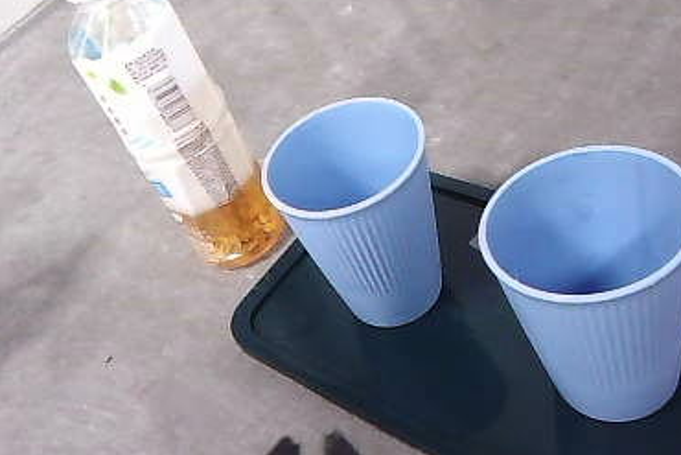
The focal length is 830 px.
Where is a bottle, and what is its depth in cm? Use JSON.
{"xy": [131, 50], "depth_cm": 42.3}
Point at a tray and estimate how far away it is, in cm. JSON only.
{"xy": [453, 382], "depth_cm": 42.9}
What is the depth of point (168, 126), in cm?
45.3
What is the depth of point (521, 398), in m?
0.410
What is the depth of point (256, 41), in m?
0.719
